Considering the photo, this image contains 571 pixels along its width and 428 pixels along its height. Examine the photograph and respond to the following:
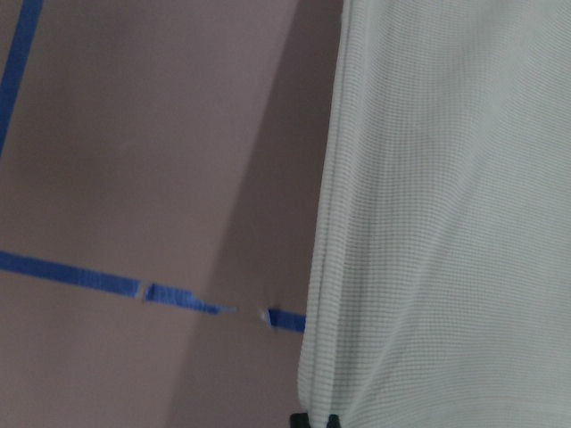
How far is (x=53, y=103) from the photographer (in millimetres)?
226

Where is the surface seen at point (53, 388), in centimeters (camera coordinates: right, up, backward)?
(-12.7, -9.4, -22.5)

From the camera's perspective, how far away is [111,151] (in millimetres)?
230

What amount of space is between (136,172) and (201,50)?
0.078 meters

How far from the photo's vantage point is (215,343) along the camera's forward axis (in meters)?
0.235

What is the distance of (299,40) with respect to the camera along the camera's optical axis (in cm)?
24.0

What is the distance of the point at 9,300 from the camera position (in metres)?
0.223

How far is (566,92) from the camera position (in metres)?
0.252

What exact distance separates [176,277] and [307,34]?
159mm

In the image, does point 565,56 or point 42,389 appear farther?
point 565,56

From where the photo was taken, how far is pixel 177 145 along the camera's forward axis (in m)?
0.233

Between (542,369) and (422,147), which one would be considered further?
(542,369)

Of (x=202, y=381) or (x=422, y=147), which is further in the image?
(x=202, y=381)

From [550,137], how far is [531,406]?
15.9 centimetres

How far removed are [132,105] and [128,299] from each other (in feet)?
0.353

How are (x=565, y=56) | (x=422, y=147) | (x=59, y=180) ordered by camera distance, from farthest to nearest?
(x=565, y=56) → (x=59, y=180) → (x=422, y=147)

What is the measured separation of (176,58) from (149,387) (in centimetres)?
18.5

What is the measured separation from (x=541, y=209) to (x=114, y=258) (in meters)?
0.248

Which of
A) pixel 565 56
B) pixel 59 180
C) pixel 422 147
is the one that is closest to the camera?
pixel 422 147

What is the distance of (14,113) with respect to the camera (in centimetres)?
22.4

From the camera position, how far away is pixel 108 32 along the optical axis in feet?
0.752

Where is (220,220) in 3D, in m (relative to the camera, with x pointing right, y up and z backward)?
(-0.037, -0.002, -0.235)

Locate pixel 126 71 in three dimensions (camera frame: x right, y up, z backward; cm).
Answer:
(-8.9, 8.0, -23.0)
